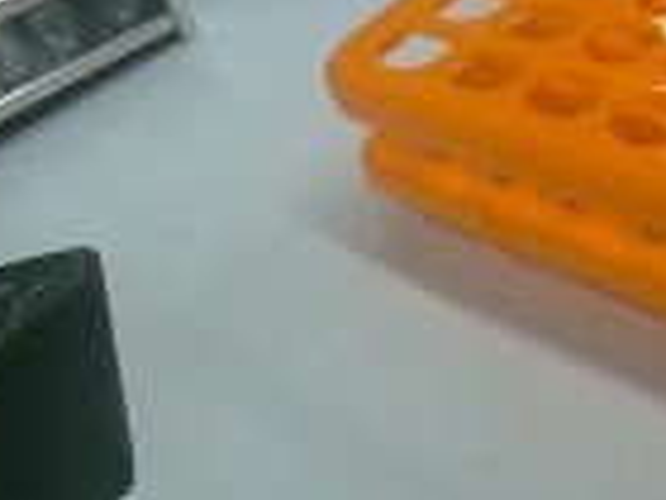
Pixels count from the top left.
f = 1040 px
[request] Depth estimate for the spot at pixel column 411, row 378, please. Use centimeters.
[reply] 23.9 cm
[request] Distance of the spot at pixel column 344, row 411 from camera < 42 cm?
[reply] Yep
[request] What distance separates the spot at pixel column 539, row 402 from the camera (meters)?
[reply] 0.223 m
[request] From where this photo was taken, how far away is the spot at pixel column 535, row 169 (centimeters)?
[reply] 21.5 cm
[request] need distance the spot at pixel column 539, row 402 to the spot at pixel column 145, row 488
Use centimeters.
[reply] 8.8 cm
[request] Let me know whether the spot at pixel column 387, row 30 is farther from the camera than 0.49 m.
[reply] Nope
